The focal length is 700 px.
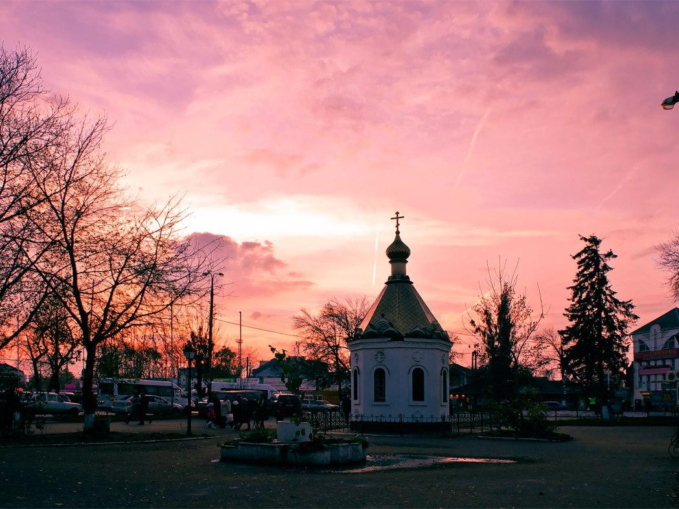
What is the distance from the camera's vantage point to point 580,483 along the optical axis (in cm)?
1396

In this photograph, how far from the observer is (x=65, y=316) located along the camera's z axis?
24.1 metres

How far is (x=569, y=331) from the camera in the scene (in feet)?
185

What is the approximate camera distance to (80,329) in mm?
25714

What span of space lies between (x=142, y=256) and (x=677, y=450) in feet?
60.6

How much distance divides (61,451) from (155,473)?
6.09m

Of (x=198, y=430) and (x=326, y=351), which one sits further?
(x=326, y=351)

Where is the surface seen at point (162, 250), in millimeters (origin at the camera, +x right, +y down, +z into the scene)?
(-6398, -152, 25284)

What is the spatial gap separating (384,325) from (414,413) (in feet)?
15.3

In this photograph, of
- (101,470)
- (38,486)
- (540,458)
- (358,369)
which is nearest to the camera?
(38,486)

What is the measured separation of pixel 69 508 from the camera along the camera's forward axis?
10519 millimetres

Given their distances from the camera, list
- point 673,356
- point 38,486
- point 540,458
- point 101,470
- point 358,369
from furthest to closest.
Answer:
point 673,356 → point 358,369 → point 540,458 → point 101,470 → point 38,486

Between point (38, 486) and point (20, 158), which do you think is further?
point (20, 158)

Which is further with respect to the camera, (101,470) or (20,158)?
(20,158)

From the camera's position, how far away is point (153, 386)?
5488 cm

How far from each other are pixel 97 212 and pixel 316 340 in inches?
2014

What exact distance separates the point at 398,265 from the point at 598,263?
23.8 metres

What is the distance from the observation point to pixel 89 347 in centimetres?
2432

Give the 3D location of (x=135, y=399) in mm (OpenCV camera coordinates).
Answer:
(-11618, 8296, 39783)

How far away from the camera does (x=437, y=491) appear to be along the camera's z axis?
12.6 meters

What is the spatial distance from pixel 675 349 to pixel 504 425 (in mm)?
50935

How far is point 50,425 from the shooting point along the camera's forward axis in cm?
3457

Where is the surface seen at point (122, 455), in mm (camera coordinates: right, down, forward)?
(-5921, 5498, 19063)
